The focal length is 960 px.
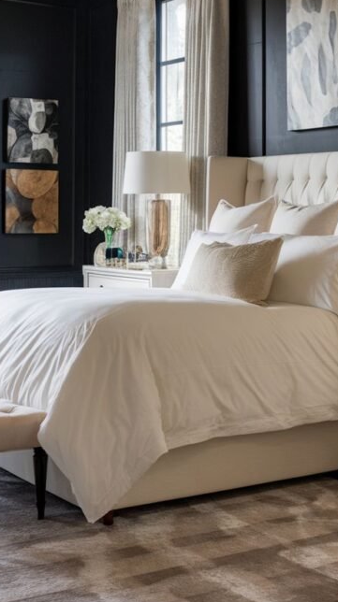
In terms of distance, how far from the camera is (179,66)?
6.41 m

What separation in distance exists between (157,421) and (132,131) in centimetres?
363

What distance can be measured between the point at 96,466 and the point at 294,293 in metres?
1.30

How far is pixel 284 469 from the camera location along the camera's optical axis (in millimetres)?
3910

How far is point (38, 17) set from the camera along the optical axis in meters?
7.09

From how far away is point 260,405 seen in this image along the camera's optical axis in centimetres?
370

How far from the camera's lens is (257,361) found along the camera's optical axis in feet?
12.2

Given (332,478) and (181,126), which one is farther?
(181,126)

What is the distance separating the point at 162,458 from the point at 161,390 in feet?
0.89

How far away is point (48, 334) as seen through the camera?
3.62m

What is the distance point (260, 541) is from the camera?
3.22 meters

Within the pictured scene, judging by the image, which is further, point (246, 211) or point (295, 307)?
point (246, 211)

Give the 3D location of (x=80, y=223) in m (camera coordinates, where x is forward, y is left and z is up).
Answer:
(7.34, 0.67, 0.59)

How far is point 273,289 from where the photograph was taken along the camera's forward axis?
423cm

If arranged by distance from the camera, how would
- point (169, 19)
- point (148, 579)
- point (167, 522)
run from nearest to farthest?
point (148, 579) → point (167, 522) → point (169, 19)

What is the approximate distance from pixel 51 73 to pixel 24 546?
4.75 m

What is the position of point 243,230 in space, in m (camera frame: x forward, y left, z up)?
(4.63, -0.36, 0.34)

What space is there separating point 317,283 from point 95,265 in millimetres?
2577

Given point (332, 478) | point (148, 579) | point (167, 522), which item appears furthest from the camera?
point (332, 478)

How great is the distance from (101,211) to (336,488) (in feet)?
9.63

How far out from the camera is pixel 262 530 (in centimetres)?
334

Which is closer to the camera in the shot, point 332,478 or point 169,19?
point 332,478

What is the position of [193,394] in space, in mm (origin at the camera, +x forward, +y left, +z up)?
(3528, -89, -339)
